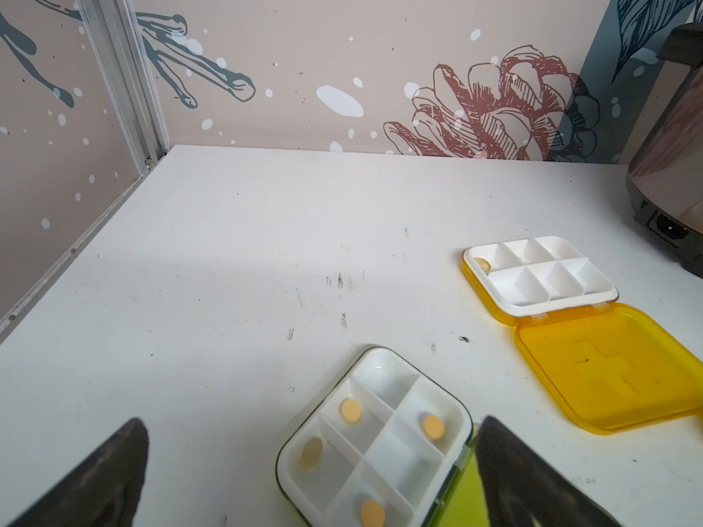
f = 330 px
### Is the claw left of the lime-lidded pillbox located at column 373, row 456?
A) No B) Yes
B

### Gripper stays still; the loose tablets located at column 351, row 411 moves. Left or right in the image to align?
A) left B) right
A

### Would the gripper's fingertips pass the loose tablets located at column 351, row 411 on a forward move of 4 centimeters?
A) No B) Yes
A

